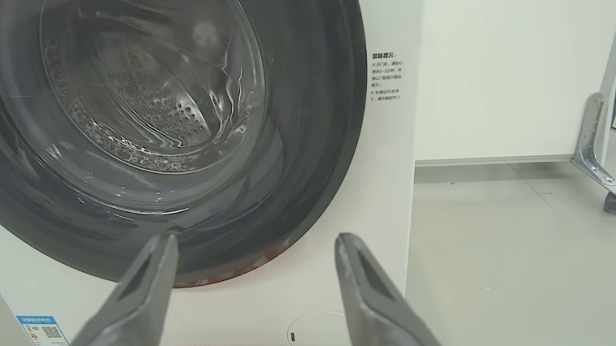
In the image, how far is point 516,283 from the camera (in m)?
0.79

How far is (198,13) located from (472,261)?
0.73 meters

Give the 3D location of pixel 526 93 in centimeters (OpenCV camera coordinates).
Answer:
(53.8, -19.1, 107.7)

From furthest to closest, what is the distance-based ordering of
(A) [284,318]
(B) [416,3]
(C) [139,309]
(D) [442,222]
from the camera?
(D) [442,222] > (A) [284,318] > (B) [416,3] > (C) [139,309]

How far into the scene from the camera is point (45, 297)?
21.22 inches

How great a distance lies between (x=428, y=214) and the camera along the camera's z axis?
108.0 centimetres

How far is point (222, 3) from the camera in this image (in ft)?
1.37

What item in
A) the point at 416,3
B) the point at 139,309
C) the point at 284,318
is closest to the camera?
the point at 139,309

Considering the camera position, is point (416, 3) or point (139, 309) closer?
point (139, 309)

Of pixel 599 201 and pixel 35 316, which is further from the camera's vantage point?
pixel 599 201

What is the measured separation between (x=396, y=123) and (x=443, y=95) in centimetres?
69.2

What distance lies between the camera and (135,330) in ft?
0.24

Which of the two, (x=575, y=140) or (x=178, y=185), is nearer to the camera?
(x=178, y=185)

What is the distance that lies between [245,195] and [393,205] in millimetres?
176

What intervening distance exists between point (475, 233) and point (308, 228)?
0.65 m

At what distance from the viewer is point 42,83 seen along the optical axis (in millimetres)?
456

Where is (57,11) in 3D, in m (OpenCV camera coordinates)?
(-0.265, -0.172, 0.427)

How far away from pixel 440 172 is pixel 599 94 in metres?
0.41

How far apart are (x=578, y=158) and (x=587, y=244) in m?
0.33

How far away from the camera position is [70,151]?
48.1 cm

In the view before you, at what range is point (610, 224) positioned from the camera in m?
0.95

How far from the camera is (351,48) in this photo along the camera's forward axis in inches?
15.70

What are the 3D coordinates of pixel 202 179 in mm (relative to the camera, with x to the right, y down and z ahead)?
(-127, 8, 478)
